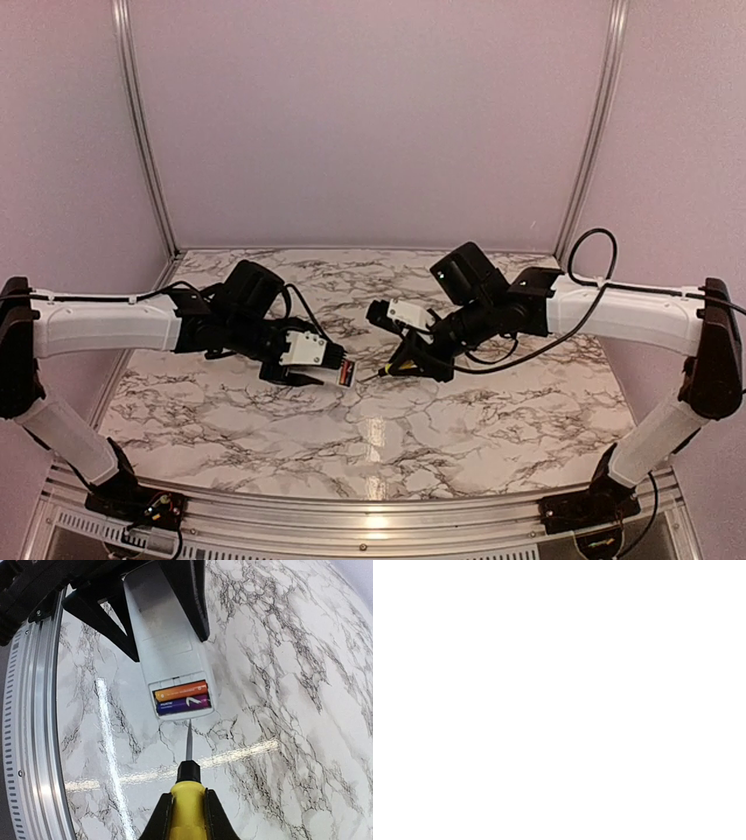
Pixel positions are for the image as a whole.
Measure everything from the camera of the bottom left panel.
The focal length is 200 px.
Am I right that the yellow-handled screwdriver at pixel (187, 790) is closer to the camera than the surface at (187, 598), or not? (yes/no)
Yes
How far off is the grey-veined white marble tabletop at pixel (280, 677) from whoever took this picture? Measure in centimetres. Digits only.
26.9
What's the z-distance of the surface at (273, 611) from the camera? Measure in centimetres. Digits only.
30.8
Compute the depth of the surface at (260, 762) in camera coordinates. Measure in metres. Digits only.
0.235
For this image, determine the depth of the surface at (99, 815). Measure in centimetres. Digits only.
21.9
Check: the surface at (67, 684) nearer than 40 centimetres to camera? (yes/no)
Yes
